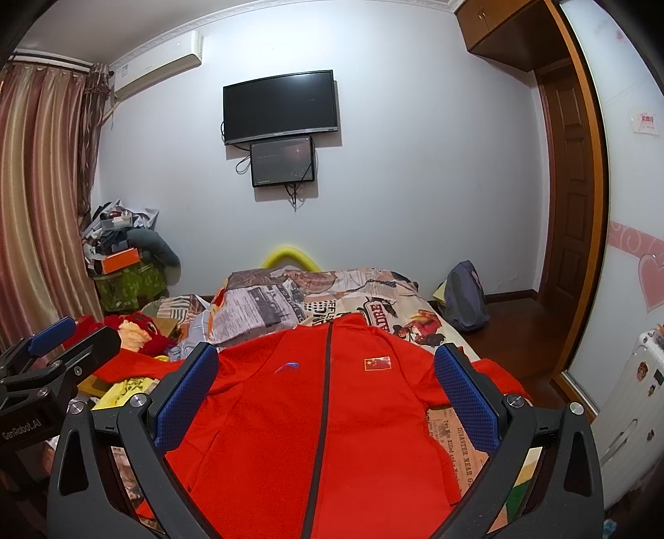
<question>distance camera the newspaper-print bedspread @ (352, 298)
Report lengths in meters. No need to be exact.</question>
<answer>0.82m</answer>
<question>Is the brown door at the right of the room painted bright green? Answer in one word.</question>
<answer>No</answer>
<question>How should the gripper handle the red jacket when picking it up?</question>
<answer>Pinch a fold of the fabric gently and lift it slowly so it doesn't snag or drag other items along.</answer>
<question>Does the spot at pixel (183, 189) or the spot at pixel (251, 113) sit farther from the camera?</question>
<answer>the spot at pixel (183, 189)</answer>
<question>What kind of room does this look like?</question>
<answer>A cluttered bedroom</answer>
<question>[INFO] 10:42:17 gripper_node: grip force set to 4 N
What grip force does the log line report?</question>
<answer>4 N</answer>
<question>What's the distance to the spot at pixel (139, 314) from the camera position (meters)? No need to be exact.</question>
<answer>0.69m</answer>
